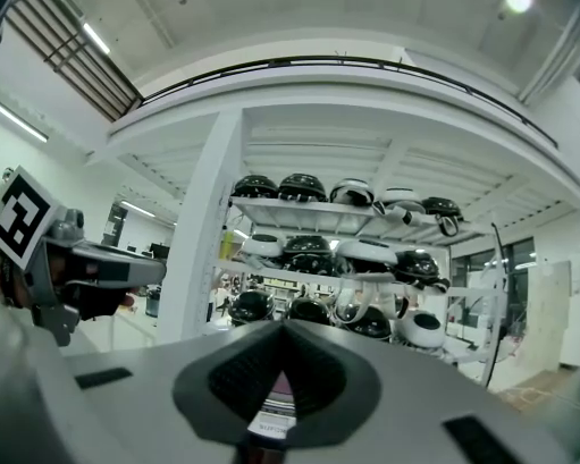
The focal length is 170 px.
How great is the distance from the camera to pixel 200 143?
6.310 feet

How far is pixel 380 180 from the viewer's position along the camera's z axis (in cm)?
199.8

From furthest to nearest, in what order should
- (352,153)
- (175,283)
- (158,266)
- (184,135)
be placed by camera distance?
(352,153) > (184,135) > (175,283) > (158,266)

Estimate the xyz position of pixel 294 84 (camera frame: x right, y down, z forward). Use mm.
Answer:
(47, -1255, 1195)

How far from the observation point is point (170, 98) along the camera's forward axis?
52.72 inches

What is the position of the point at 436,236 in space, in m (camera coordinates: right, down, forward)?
(1.215, 0.035, 1.180)

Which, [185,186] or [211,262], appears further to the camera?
[185,186]

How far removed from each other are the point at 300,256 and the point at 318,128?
1429mm

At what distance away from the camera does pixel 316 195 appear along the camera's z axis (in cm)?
101.7

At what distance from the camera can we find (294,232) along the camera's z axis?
1563mm

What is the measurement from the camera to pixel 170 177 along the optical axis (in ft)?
9.248

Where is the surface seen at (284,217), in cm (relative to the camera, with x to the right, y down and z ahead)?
(-4.4, -11.6, 133.5)

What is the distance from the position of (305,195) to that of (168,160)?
263.9 cm

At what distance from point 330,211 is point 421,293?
2.240 feet

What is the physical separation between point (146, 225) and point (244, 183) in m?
5.844

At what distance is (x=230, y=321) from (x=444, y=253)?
1.993 metres

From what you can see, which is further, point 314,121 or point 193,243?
point 314,121

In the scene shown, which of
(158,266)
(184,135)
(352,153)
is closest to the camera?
(158,266)

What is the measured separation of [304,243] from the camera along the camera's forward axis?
0.983 metres

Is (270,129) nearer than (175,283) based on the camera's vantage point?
No

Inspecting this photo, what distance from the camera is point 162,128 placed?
4.534 feet

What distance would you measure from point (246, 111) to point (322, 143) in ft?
3.064

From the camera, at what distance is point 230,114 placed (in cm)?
119.0
